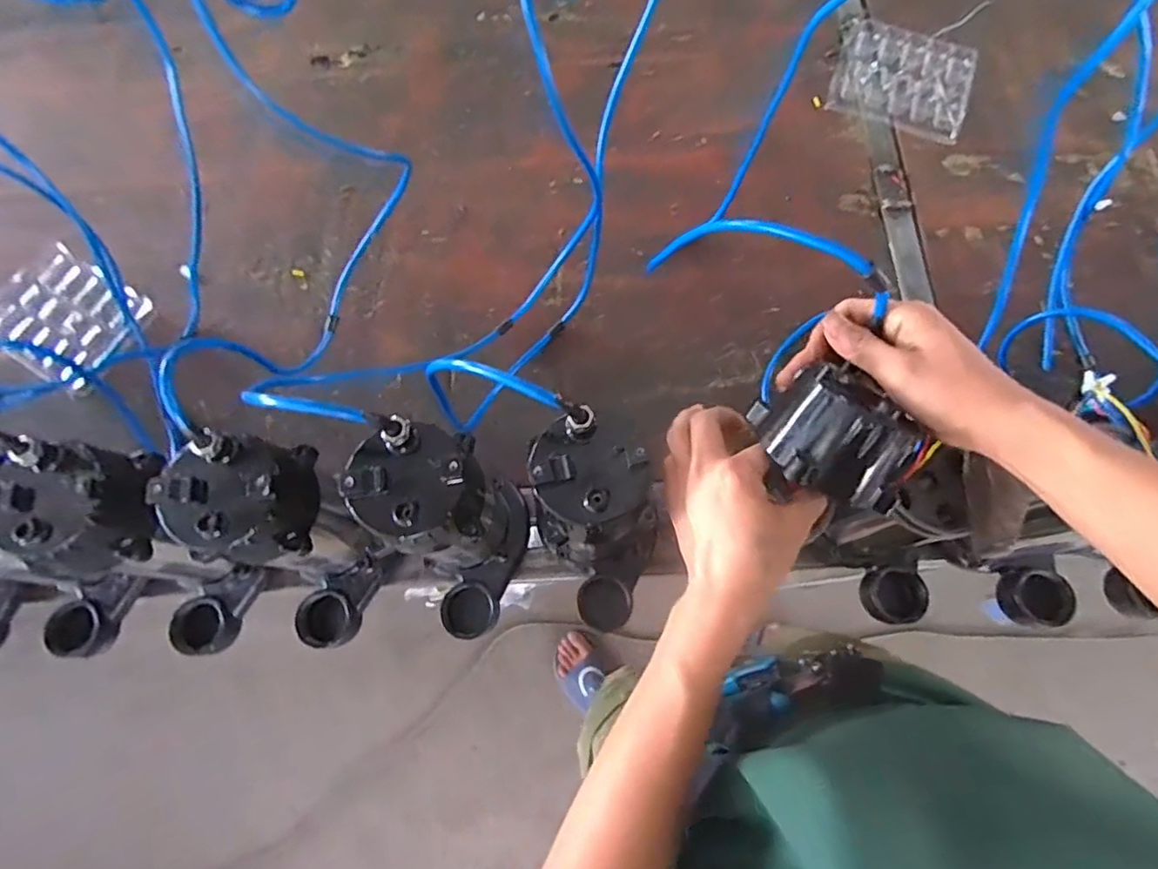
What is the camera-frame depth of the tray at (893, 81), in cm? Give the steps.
Edges: (837, 59), (969, 99)
Actual size across the line of sight ≈ 18.5 cm
Size in the image = √((969 − 837)² + (99 − 59)²) = 138 px
Focal length ≈ 590 px
Distance from the camera = focal length × actual size ÷ size in the image = 590 × 18.5 ÷ 138 = 79.1 cm
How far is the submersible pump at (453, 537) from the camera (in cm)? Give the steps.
Edges: (369, 416), (509, 584)
Actual size across the line of sight ≈ 18.4 cm
Size in the image = √((509 − 369)² + (584 − 416)²) = 219 px
Distance from the camera = focal length × actual size ÷ size in the image = 590 × 18.4 ÷ 219 = 49.6 cm
